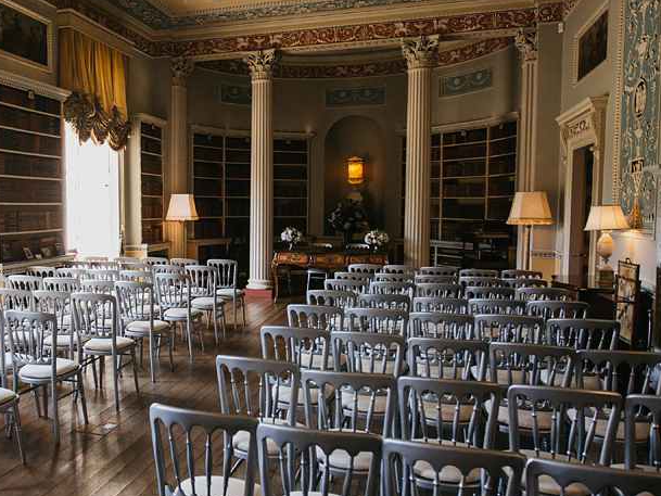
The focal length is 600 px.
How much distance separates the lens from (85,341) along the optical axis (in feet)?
15.9

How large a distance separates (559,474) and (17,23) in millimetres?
7833

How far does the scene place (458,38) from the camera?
11267mm

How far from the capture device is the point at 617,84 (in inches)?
292

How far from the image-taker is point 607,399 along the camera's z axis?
8.09 feet

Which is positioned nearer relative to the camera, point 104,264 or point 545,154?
point 104,264

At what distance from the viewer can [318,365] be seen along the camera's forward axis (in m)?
4.43

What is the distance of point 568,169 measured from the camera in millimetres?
9672

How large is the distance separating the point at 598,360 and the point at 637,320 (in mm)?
3001

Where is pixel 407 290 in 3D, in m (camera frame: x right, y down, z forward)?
(0.66, 0.39, 5.83)

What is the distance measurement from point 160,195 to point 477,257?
21.1 ft

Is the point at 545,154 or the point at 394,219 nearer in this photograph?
the point at 545,154

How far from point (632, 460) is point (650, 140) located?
184 inches

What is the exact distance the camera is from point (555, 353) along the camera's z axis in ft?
10.4

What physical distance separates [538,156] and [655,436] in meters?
8.36

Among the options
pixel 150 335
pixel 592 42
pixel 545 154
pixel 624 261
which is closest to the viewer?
pixel 150 335

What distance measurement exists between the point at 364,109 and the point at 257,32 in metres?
4.02

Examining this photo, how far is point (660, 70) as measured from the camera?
614cm

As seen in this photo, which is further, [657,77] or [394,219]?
[394,219]

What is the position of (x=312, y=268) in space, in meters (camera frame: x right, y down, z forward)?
(-0.40, 0.36, 10.62)

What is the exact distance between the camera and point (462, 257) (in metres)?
13.1

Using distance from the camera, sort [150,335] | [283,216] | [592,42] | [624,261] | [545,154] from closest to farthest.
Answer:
1. [150,335]
2. [624,261]
3. [592,42]
4. [545,154]
5. [283,216]

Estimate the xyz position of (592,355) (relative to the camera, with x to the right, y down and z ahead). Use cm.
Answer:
(116, 50, 307)
